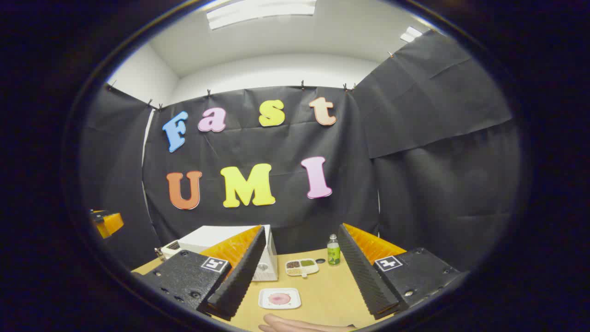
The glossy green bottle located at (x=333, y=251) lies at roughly 57 centimetres from the camera.
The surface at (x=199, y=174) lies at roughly 86 centimetres from the camera.
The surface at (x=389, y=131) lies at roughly 79 centimetres from the camera.
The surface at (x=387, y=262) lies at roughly 6 centimetres from the camera.
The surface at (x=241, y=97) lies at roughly 97 centimetres from the camera.
